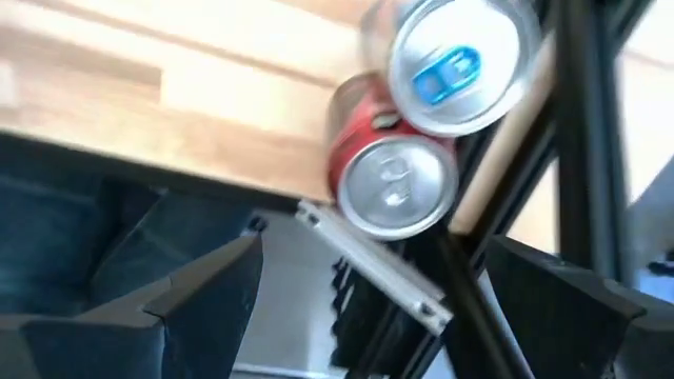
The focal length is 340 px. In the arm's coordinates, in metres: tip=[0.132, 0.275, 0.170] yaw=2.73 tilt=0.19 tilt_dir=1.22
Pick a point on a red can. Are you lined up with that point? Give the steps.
Red can: at (392, 163)
Spot straight below the gripper: (363, 168)
Offset right in the picture ≈ 0.013 m
Offset up in the picture ≈ 0.001 m
Picture right, in the arm's axes = (cos(yaw), sin(yaw)) = (cos(2.73), sin(2.73)) = (-0.916, 0.400)
Picture up, in the arm's axes = (-sin(yaw), cos(yaw)) = (-0.400, -0.916)
Move = offset right × picture right + offset up × picture up = 0.013 × (-0.916, 0.400) + 0.001 × (-0.400, -0.916) = (-0.012, 0.004) m
Goal = tip + move = (0.132, 0.275) + (-0.012, 0.004) = (0.120, 0.279) m
Length of the move = √((-0.012)² + 0.004²) = 0.013 m
Lined up (within 0.02 m)? 0.013 < 0.02, so yes
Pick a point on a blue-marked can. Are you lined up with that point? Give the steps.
Blue-marked can: at (450, 48)
Spot straight below the gripper: (363, 168)
Offset right in the picture ≈ 0.027 m
Offset up in the picture ≈ 0.052 m
Picture right, in the arm's axes = (cos(yaw), sin(yaw)) = (cos(2.73), sin(2.73)) = (-0.916, 0.400)
Picture up, in the arm's axes = (-sin(yaw), cos(yaw)) = (-0.400, -0.916)
Move = offset right × picture right + offset up × picture up = 0.027 × (-0.916, 0.400) + 0.052 × (-0.400, -0.916) = (-0.046, -0.037) m
Goal = tip + move = (0.132, 0.275) + (-0.046, -0.037) = (0.086, 0.238) m
Length of the move = √((-0.046)² + (-0.037)²) = 0.059 m
Lined up (within 0.02 m)? 0.059 ≥ 0.02, so no
